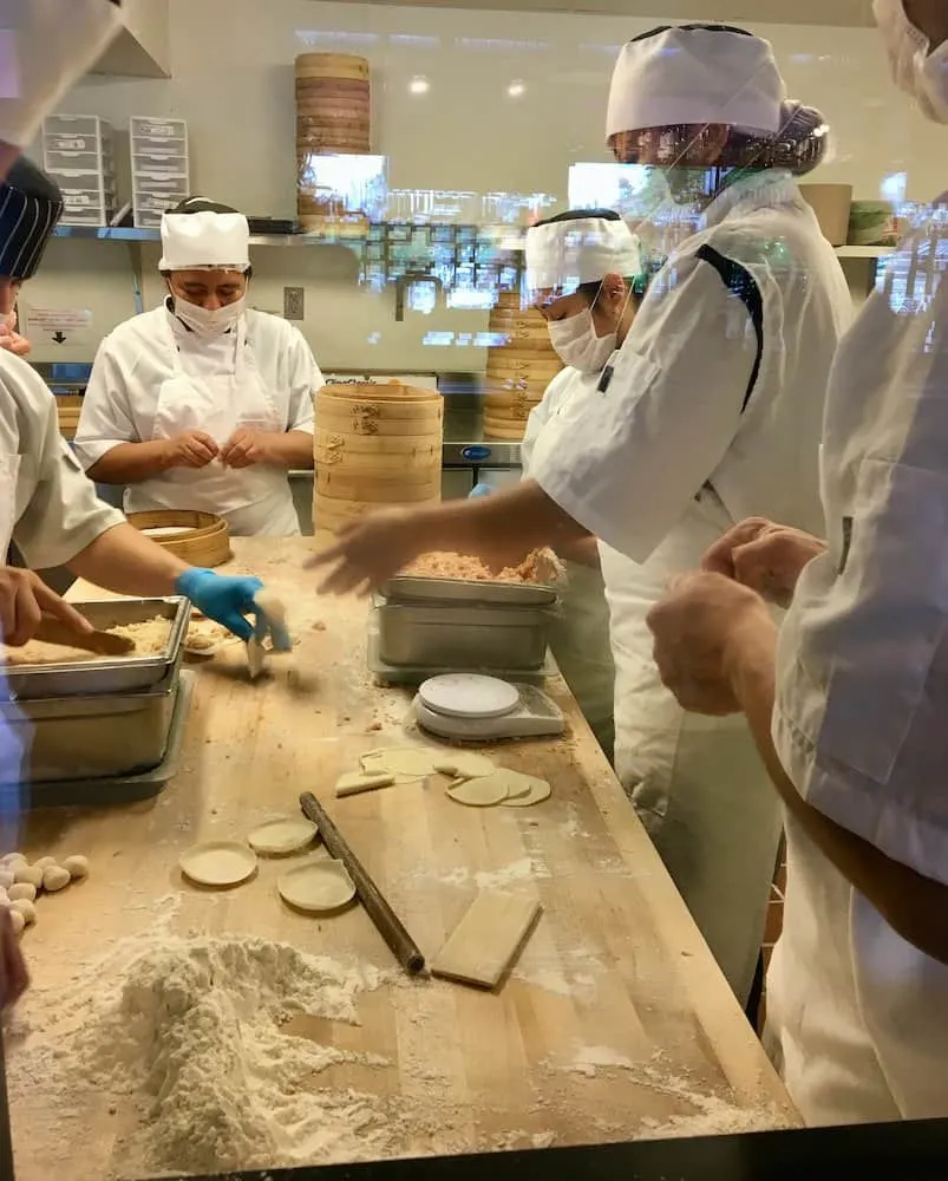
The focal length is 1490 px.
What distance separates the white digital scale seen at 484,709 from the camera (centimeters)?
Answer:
The camera is 205.3 centimeters from the white digital scale seen at 484,709.
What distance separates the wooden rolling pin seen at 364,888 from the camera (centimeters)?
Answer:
The camera is 170.5 centimeters from the wooden rolling pin seen at 364,888.
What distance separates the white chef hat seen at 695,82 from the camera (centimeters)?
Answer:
The camera is 193.5 centimeters from the white chef hat seen at 695,82.
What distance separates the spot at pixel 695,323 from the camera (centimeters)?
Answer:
The camera is 190.1 centimeters from the spot at pixel 695,323.
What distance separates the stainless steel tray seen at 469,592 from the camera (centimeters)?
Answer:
The camera is 215.7 centimeters from the stainless steel tray seen at 469,592.
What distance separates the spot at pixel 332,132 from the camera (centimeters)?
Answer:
The camera is 245.8 centimeters from the spot at pixel 332,132.
